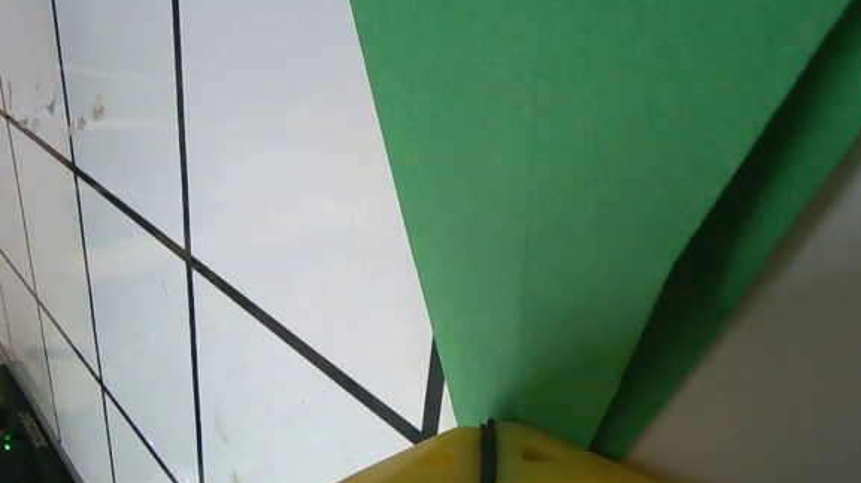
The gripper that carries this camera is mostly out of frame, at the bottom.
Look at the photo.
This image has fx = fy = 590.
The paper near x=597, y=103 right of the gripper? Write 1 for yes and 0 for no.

1

